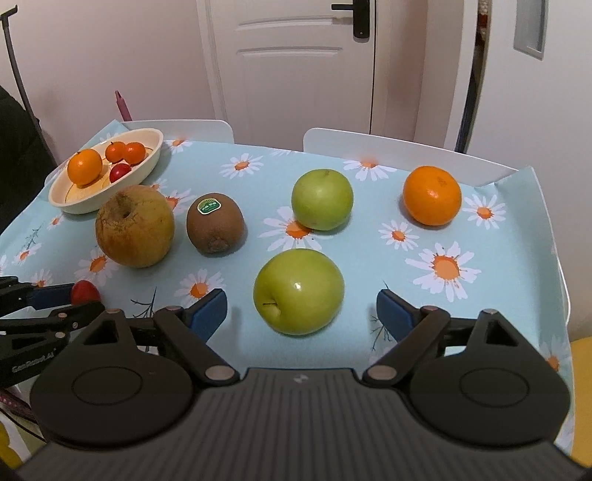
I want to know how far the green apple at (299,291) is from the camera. About 145 millimetres
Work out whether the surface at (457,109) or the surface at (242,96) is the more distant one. The surface at (242,96)
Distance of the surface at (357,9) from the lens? About 787 millimetres
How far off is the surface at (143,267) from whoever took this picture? About 220 millimetres
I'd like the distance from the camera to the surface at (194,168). About 336 millimetres
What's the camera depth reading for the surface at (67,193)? About 311 millimetres
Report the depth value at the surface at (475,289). About 187 millimetres
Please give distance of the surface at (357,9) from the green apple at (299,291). About 1099 millimetres
